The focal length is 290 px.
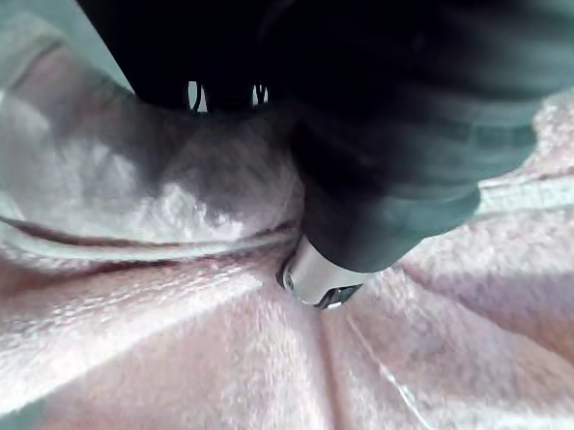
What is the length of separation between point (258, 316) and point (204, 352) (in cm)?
2.1

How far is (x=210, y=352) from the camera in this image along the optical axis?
0.099m

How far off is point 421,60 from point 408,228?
0.041 metres

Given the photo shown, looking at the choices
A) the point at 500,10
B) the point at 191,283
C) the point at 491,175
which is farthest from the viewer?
the point at 191,283

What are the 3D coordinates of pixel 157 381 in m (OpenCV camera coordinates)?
(-0.043, 0.055, 0.097)

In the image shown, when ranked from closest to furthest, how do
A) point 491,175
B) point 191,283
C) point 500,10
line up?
point 500,10
point 491,175
point 191,283

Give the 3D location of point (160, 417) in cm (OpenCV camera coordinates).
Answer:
(-4.2, 6.7, 9.7)

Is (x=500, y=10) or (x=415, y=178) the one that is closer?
(x=500, y=10)

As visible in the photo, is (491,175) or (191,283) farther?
(191,283)

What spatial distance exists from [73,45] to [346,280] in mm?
142

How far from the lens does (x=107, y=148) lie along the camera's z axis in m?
0.102

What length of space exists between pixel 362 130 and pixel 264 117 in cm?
4.4

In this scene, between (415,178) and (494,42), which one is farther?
(415,178)

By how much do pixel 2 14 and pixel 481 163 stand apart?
0.175 meters

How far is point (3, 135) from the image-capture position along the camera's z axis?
105mm

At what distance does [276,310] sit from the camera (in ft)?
0.323

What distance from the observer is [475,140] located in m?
0.057

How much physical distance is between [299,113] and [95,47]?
10.5 cm

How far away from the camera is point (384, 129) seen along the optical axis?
0.061 meters

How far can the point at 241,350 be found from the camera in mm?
99

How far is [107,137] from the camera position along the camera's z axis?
0.336 feet

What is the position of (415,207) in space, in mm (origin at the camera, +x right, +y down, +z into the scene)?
(34, -2, 76)

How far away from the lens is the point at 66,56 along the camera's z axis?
4.11 inches
